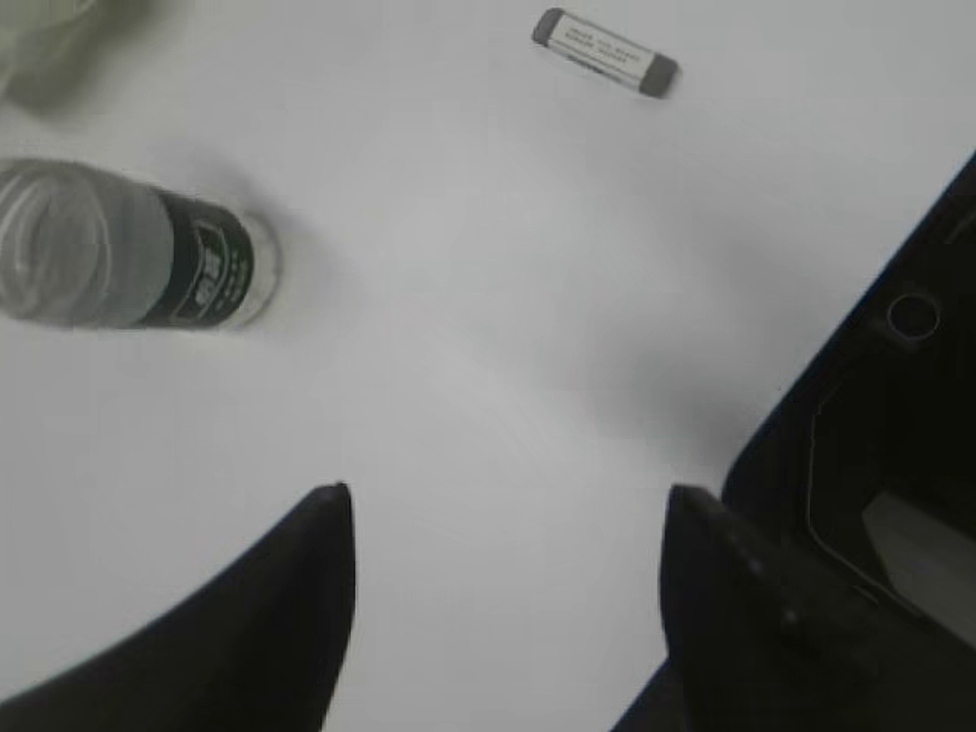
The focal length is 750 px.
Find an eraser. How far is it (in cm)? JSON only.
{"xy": [598, 49], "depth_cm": 30.9}
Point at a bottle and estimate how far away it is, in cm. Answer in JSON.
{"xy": [102, 250], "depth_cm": 25.8}
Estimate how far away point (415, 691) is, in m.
0.345
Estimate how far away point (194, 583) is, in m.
0.375
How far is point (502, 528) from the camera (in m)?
0.332
